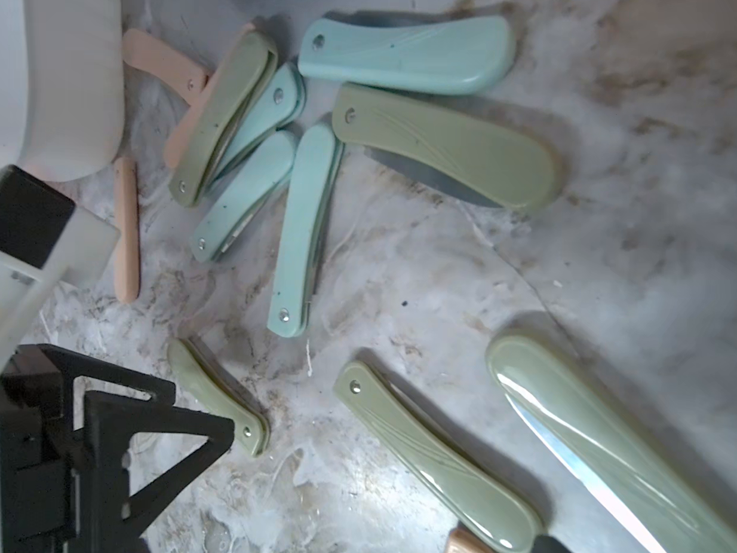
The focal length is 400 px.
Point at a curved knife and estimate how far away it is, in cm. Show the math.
Position in the image: (600, 443)
Edge pixels: (612, 514), (666, 460)
Size in pixels = √((666 - 612)² + (514 - 460)²) = 76 px
Actual size ≈ 2.4 cm
Depth = focal length × actual size / size in pixels = 400 × 2.4 / 76 = 12.6 cm
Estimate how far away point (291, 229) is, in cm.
19.7
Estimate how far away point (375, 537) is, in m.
0.193
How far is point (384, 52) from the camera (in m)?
0.158
